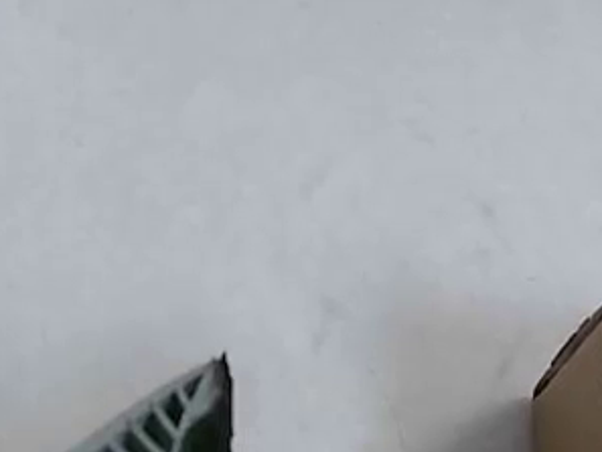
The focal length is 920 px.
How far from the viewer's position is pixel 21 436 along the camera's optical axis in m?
0.182

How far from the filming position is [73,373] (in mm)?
189

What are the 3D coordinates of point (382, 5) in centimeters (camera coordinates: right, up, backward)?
(2.1, 5.8, -24.0)

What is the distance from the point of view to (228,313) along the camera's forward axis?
200 millimetres

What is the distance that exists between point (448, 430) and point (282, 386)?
0.036 metres

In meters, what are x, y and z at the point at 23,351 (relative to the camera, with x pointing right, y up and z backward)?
(-0.057, -0.026, -0.189)

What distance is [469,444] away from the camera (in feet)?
0.645

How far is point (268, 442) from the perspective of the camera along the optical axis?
0.190 meters

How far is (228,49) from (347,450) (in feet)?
0.330

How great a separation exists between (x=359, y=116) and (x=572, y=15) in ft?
0.230

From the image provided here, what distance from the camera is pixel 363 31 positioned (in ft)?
0.775

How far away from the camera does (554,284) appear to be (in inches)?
8.48

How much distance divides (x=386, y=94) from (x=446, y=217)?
0.116ft

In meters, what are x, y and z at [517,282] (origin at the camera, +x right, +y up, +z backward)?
(0.050, -0.013, -0.214)

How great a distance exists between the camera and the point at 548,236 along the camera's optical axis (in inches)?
8.67

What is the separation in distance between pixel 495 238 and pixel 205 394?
117 millimetres

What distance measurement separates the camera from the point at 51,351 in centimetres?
19.0

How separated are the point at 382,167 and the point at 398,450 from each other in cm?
6.6
